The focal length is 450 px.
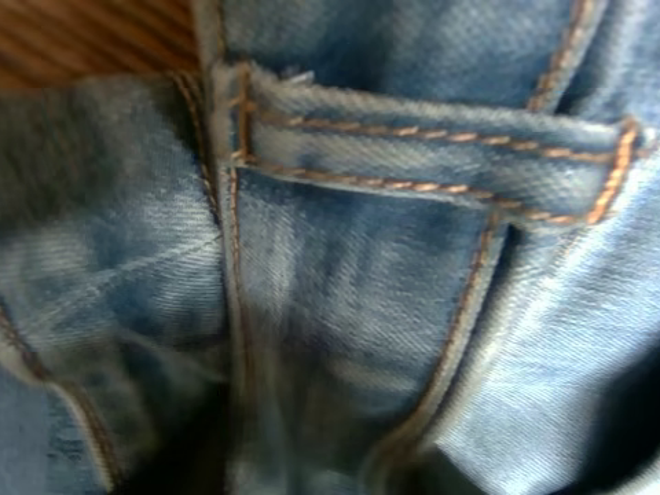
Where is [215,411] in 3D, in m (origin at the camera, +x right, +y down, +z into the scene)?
(-0.020, 0.029, 0.077)

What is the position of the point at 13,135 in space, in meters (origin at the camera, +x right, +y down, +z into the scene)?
(-0.056, -0.020, 0.076)

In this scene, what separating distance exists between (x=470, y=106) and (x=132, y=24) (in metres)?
0.062

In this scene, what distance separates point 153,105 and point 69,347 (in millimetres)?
52

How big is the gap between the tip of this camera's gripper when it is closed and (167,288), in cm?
3.8

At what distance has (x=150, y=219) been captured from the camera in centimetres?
8.3

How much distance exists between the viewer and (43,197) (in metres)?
0.078

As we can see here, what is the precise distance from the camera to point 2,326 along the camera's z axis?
8.4 centimetres

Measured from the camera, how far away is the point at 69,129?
0.077m

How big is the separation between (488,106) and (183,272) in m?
0.067

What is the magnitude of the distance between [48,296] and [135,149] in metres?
0.034

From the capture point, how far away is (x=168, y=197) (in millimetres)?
83

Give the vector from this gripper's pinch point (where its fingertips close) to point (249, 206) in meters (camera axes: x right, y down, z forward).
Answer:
(-0.010, -0.042, -0.007)

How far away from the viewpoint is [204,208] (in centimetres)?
8.6

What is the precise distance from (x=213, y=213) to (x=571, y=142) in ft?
0.233

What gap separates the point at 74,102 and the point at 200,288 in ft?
0.137

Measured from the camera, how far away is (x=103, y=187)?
79 mm

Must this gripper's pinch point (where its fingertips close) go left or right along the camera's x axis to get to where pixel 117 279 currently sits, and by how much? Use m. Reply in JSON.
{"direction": "left", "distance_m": 0.036}

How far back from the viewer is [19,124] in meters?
0.076

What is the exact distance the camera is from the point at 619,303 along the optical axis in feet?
0.348

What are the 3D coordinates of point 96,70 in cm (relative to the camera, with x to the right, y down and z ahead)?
(-4.2, -3.2, 7.7)
